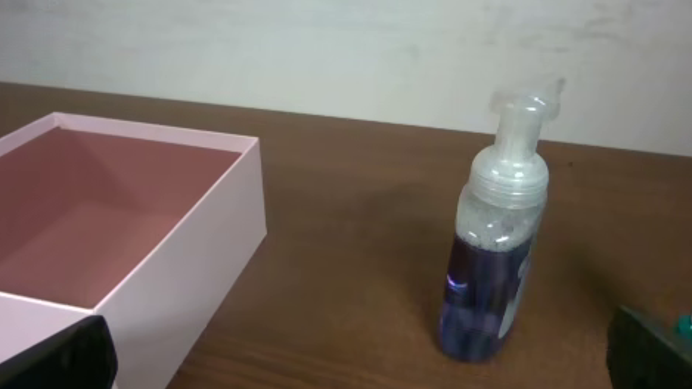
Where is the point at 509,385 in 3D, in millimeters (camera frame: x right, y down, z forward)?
(99, 115, 295)

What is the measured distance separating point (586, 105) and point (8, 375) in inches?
23.91

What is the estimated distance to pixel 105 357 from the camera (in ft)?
0.309

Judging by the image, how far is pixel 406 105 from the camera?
61.6cm

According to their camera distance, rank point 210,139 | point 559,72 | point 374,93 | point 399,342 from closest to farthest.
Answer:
point 399,342
point 210,139
point 559,72
point 374,93

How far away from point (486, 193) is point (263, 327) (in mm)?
177

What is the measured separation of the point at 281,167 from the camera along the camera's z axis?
1.718ft

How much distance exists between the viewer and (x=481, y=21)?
53.9 cm

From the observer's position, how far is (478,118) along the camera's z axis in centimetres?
60.1

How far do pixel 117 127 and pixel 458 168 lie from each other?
341 mm

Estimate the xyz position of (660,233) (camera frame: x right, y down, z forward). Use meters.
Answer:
(0.281, 0.035, 0.428)

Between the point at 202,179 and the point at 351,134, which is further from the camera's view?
the point at 351,134

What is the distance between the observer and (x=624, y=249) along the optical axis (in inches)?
16.02

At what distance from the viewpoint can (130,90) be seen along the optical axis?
0.711 meters

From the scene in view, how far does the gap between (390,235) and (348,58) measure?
0.278m

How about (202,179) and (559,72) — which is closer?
(202,179)

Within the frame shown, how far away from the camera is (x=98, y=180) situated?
1.413ft

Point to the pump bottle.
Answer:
(493, 249)
